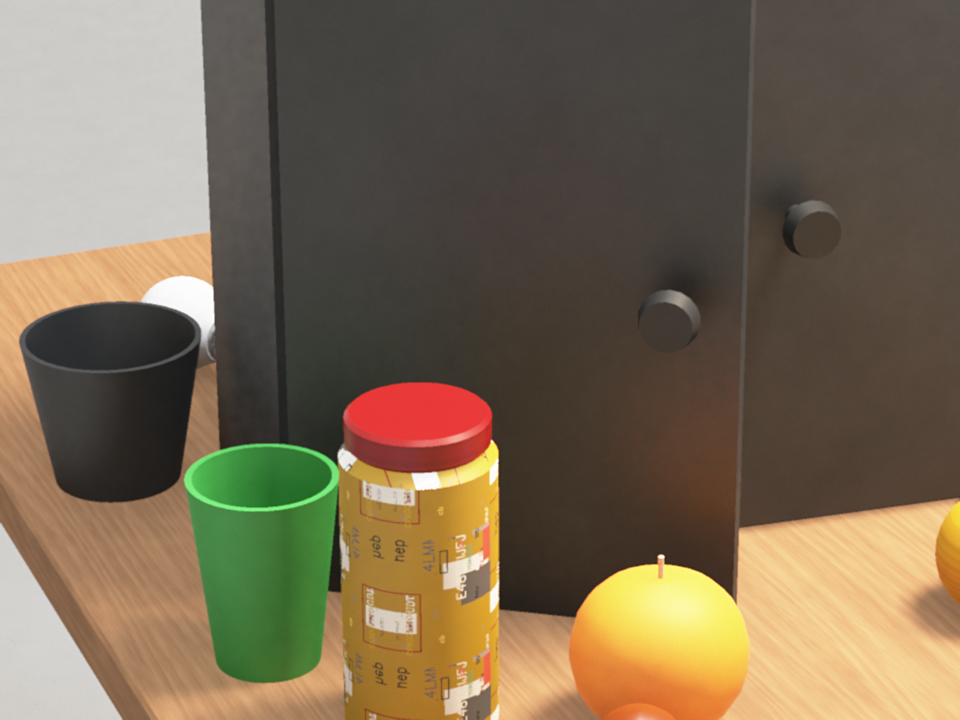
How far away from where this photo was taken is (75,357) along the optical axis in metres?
1.603

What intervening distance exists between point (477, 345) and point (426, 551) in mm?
143

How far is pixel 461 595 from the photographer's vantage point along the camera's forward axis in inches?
51.43

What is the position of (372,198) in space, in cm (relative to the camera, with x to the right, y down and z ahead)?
(-4.8, -7.2, 138.8)

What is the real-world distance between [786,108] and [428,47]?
0.631 feet

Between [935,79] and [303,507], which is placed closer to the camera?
[303,507]

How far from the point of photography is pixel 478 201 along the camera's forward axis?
54.19 inches

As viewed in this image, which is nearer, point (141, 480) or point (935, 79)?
point (935, 79)

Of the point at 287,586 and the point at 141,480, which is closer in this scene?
the point at 287,586

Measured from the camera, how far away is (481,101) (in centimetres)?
135.7

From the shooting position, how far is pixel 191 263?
1862 mm

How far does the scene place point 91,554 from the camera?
4.972ft

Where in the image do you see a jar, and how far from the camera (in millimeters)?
(419,555), 1293 millimeters

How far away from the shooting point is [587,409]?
55.30 inches

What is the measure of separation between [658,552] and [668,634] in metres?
0.115

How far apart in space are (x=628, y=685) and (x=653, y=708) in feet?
0.082

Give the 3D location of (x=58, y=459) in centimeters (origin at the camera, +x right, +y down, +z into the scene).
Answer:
(-21.2, 5.0, 156.7)

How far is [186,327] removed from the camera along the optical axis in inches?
62.45
